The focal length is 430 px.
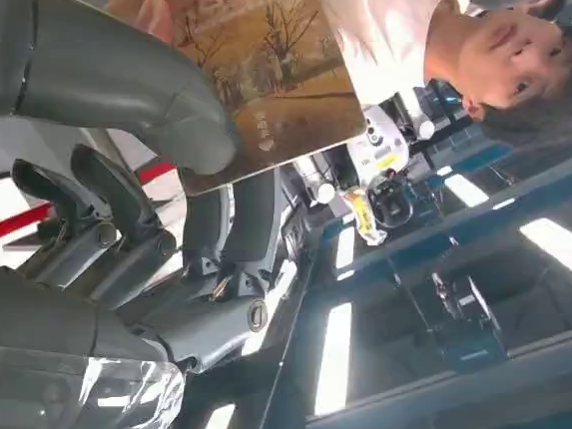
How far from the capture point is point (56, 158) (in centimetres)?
119.0

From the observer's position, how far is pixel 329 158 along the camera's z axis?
194.2 centimetres

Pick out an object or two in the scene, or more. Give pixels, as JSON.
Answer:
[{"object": "card", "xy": [265, 64]}]

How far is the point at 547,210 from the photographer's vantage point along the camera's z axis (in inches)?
167.75

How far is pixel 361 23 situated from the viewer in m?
0.790

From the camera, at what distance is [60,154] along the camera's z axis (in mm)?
1204

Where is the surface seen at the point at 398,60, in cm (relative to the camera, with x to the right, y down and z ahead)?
(20.5, -28.5, 83.1)

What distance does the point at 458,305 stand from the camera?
7.117 ft

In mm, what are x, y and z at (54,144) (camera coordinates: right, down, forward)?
(-680, -208, 1198)

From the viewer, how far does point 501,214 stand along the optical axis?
423.5cm

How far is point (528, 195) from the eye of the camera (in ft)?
13.720
